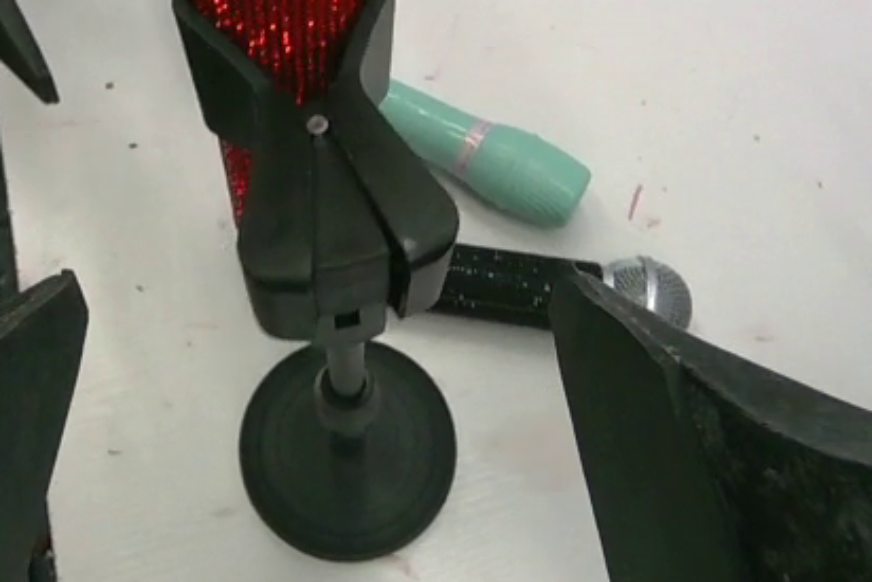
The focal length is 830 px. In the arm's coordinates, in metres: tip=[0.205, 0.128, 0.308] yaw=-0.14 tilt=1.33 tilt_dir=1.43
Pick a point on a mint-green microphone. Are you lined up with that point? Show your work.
Mint-green microphone: pixel (525, 176)
Going straight down, the gripper lands at: (316, 296)
Offset right in the image ≈ 0.104 m
Offset up in the image ≈ 0.156 m
Image right, in the arm's axes = (cos(yaw), sin(yaw)) = (cos(-0.14), sin(-0.14)) = (0.990, -0.140)
Image up, in the arm's axes = (-sin(yaw), cos(yaw)) = (0.140, 0.990)
Move = offset right × image right + offset up × image up = 0.104 × (0.990, -0.140) + 0.156 × (0.140, 0.990) = (0.125, 0.140) m
Target = tip + move = (0.205, 0.128) + (0.125, 0.140) = (0.330, 0.268) m
Distance to move = √(0.125² + 0.140²) = 0.188 m
Lined up (within 0.02 m)? 0.188 ≥ 0.02, so no
